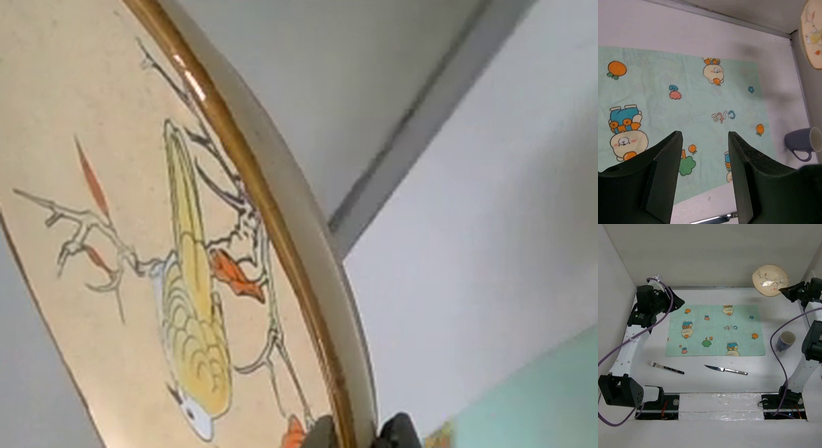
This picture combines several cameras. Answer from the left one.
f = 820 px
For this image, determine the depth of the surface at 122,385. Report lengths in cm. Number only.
26.3
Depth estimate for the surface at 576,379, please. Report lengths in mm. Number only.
355
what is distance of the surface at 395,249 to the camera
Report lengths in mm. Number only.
507
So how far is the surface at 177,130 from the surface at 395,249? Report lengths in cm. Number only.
34.6
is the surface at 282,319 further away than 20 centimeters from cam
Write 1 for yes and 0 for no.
0
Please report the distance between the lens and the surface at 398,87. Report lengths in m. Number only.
0.473
